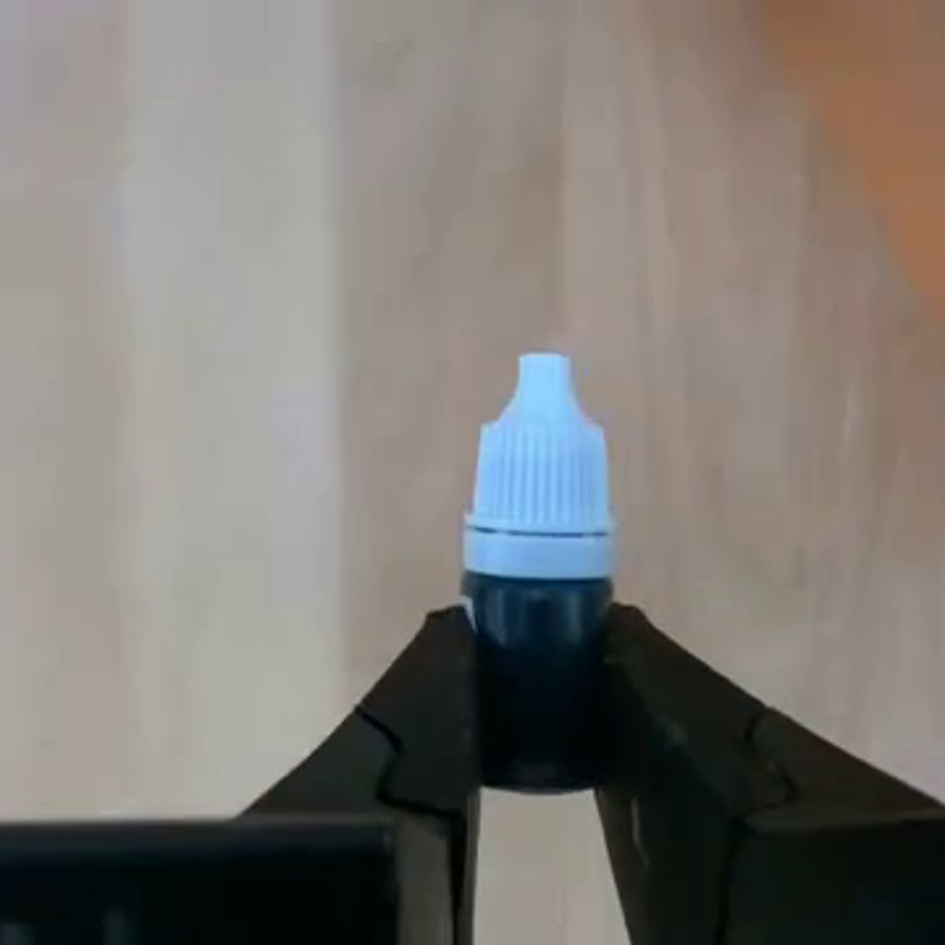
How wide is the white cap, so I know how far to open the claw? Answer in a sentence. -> That'd be about 1.6 cm.
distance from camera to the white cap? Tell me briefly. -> 9.8 cm, roughly.
